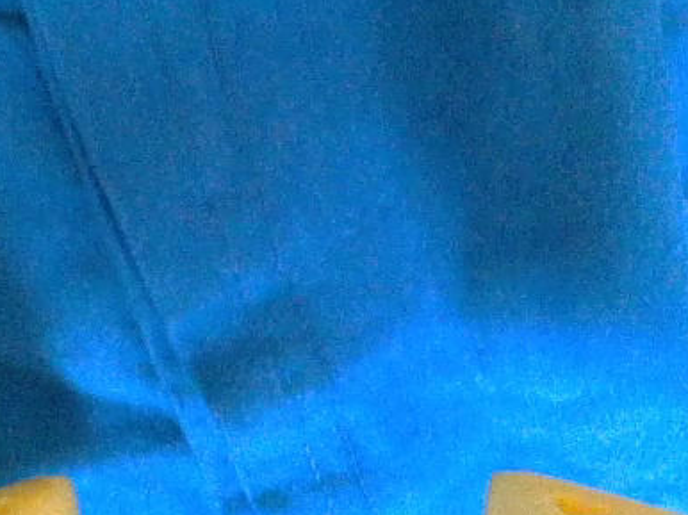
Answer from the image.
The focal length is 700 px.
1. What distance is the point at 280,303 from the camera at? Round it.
10 centimetres.
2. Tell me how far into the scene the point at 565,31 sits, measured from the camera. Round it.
9 centimetres.
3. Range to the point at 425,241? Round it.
10 centimetres.
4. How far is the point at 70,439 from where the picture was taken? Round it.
10 centimetres.
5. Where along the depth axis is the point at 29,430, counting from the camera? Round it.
10 centimetres.
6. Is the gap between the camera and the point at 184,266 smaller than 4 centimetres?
No.
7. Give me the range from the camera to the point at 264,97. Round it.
9 centimetres.
